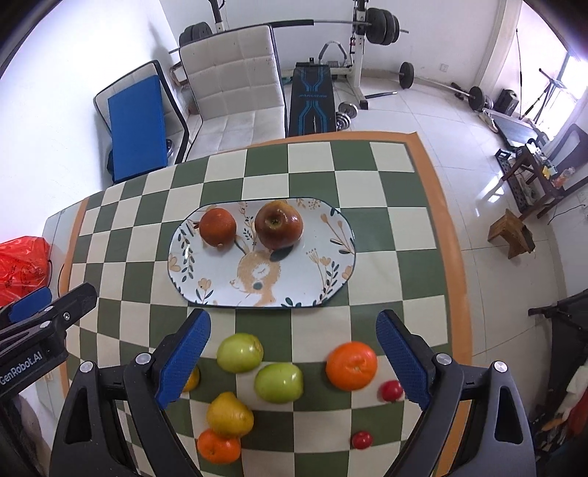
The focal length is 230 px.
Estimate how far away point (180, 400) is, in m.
0.262
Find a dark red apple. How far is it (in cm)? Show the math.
Position in the image: (278, 222)
Edges: (269, 202), (287, 246)
Span in the image = √((287 − 269)² + (246 − 202)²) = 48 px
True span ≈ 6.2 cm
Depth = focal length × true span / span in the image = 230 × 6.2 / 48 = 29.7 cm
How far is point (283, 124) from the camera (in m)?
0.833
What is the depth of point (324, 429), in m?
0.238
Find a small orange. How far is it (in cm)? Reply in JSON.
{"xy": [352, 365], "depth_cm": 23.0}
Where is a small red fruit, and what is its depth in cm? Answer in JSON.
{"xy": [390, 391], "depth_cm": 23.2}
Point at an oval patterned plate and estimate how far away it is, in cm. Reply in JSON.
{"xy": [246, 275], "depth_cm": 31.5}
